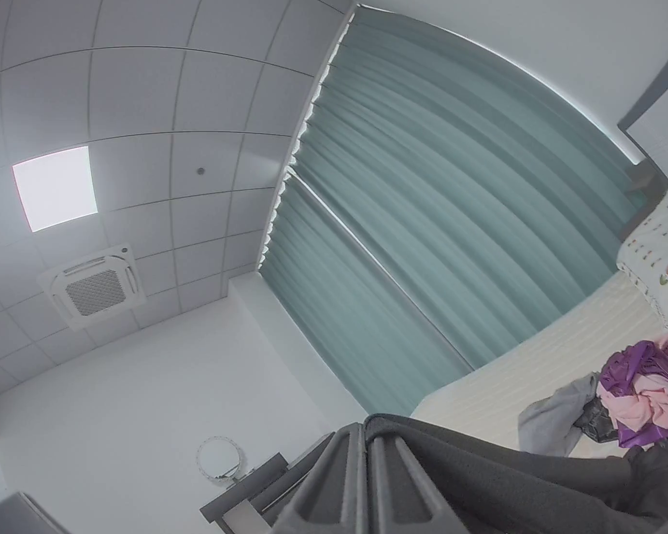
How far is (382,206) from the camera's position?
192.8 centimetres

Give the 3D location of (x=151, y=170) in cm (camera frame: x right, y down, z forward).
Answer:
(-142.0, -77.8, 169.0)

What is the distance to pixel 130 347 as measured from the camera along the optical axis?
100.46 inches

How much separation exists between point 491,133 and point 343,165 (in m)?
1.19

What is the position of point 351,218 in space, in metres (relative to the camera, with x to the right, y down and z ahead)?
(0.152, -0.418, 2.173)

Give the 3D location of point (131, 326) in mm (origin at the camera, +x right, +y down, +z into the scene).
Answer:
(-2518, 653, 2586)

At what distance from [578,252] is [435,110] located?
4.101 ft

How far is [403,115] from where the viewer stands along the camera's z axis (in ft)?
5.28

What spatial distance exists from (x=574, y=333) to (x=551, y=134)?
1.09 m

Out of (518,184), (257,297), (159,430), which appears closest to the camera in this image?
(518,184)

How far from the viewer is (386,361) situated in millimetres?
2303

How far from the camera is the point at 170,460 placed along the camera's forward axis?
191.8 cm

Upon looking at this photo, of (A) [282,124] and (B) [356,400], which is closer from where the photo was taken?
(A) [282,124]

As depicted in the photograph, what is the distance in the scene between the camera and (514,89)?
1.08 m

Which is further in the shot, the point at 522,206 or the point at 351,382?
the point at 351,382

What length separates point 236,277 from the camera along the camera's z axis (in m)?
3.43

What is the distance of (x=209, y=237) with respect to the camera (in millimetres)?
2616

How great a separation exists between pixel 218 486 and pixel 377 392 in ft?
6.71

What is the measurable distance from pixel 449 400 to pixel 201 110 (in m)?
2.58

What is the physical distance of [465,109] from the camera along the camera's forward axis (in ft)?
4.31

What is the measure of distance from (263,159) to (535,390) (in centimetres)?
265.8

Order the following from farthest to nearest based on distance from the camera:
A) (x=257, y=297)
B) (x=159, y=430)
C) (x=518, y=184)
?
1. (x=257, y=297)
2. (x=159, y=430)
3. (x=518, y=184)

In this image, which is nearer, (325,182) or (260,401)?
(325,182)
